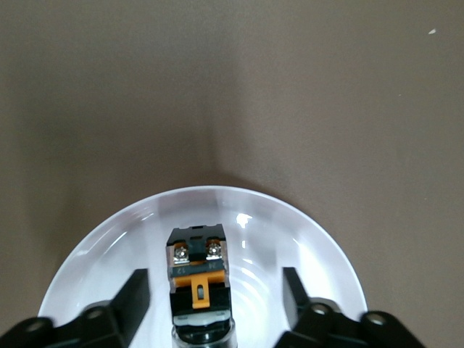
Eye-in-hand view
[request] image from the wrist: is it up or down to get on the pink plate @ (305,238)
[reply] up
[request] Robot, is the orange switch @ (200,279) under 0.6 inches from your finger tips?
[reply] no
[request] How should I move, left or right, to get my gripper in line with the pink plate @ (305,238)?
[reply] right
